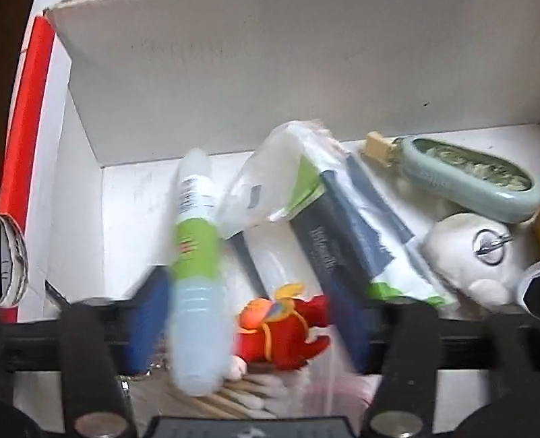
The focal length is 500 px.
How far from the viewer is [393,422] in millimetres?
64

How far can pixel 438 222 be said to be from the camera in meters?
0.234

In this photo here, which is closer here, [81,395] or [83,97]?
[81,395]

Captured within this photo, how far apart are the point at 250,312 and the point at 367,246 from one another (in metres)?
0.052

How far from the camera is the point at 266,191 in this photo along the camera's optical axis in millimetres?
217

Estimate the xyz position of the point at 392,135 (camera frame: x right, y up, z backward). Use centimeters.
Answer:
(7.0, 4.7, -28.0)

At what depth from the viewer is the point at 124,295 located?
233 mm

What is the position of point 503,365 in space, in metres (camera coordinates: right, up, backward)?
(0.039, -0.026, -0.077)

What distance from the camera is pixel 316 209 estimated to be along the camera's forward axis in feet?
0.665

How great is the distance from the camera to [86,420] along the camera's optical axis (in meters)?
0.063

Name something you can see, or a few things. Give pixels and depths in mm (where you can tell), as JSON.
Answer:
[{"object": "glue stick", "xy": [197, 248]}, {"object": "white box", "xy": [322, 44], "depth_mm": 217}]

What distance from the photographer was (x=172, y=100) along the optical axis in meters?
0.231

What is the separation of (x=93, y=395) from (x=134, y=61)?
170mm

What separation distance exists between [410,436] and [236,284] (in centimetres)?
17.8

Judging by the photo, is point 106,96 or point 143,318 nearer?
point 143,318

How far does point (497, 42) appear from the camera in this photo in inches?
8.89

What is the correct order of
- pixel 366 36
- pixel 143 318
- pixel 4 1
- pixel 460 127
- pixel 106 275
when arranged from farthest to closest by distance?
1. pixel 4 1
2. pixel 460 127
3. pixel 106 275
4. pixel 366 36
5. pixel 143 318

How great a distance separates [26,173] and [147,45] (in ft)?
0.279
